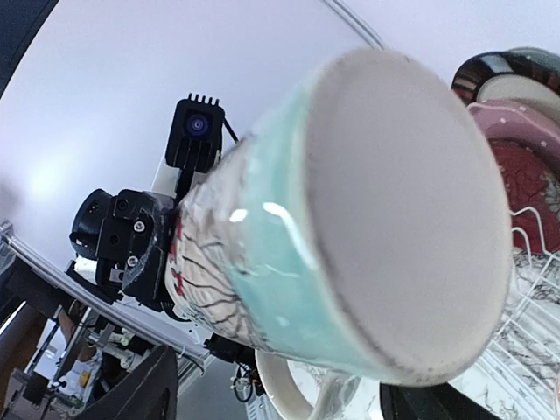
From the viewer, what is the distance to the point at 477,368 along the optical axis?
261 mm

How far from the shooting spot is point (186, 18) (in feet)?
1.937

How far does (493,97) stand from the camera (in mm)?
258

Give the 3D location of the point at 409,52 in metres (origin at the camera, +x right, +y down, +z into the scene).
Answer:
(0.341, -0.387, 0.628)

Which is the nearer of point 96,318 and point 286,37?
point 286,37

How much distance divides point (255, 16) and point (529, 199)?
0.663 m

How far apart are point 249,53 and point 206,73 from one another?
111 mm

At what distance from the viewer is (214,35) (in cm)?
61.5

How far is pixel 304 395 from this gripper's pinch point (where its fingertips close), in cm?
45.9

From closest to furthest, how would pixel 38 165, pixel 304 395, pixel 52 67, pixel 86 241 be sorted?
pixel 86 241
pixel 304 395
pixel 52 67
pixel 38 165

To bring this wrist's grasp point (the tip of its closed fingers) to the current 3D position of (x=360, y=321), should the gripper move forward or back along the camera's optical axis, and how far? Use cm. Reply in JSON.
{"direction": "back", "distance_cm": 5.5}

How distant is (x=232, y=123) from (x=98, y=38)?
404 millimetres

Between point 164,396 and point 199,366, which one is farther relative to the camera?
point 199,366

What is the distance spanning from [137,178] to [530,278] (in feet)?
2.531

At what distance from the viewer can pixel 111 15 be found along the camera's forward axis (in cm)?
54.9

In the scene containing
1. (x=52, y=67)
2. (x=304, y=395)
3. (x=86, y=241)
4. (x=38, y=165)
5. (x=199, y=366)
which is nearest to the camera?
(x=86, y=241)

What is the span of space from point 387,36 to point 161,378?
806 millimetres

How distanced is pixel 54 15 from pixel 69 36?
0.289 feet

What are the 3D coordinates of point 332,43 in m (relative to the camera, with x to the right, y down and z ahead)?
(0.151, -0.412, 0.669)

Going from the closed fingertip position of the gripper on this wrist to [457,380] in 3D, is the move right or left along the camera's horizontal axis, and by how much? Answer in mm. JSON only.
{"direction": "right", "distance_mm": 220}

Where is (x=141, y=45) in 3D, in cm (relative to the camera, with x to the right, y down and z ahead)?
(-30.6, -37.7, 58.8)

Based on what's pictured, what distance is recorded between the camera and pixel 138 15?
56.3 cm

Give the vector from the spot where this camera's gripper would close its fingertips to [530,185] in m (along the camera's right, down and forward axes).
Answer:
(0.274, -0.075, 0.146)

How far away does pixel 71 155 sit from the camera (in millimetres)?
622

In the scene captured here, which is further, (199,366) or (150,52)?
(199,366)

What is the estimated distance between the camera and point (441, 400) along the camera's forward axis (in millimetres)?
54

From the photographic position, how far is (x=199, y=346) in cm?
85.6
